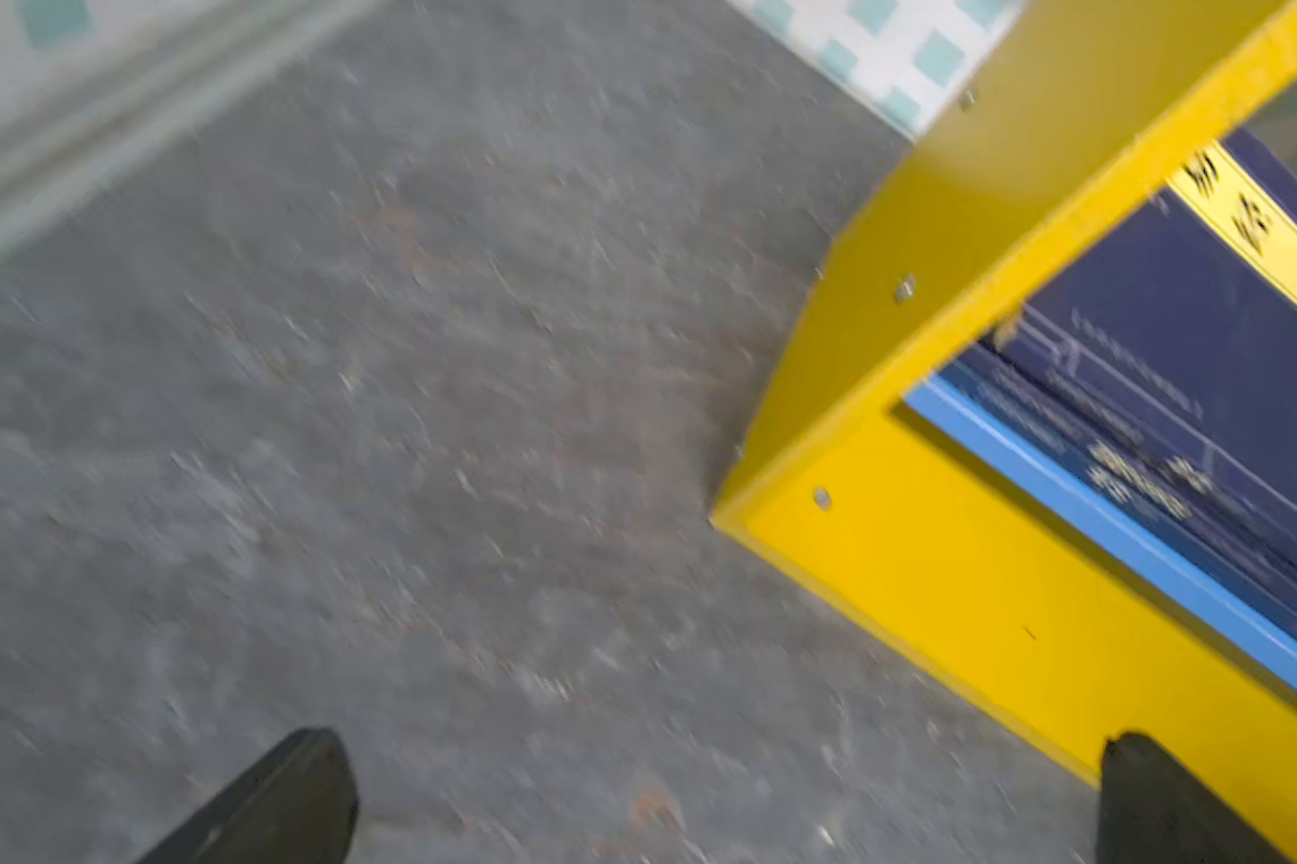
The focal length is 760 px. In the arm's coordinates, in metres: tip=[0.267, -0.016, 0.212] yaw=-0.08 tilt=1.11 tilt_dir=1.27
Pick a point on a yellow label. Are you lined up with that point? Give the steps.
Yellow label: at (1214, 184)
Where the gripper would land if lowered straight down: (453, 858)
Gap right in the picture ≈ 0.190 m
Gap up in the picture ≈ 0.177 m
Picture right, in the arm's axes = (cos(yaw), sin(yaw)) = (cos(-0.08), sin(-0.08)) = (0.997, -0.080)
Picture up, in the arm's axes = (-sin(yaw), cos(yaw)) = (0.080, 0.997)
Move = gap right × picture right + gap up × picture up = 0.190 × (0.997, -0.080) + 0.177 × (0.080, 0.997) = (0.204, 0.161) m
Goal = tip + move = (0.267, -0.016) + (0.204, 0.161) = (0.471, 0.145) m
Length of the move = √(0.204² + 0.161²) = 0.260 m
Lined up (within 0.02 m)? 0.260 ≥ 0.02, so no
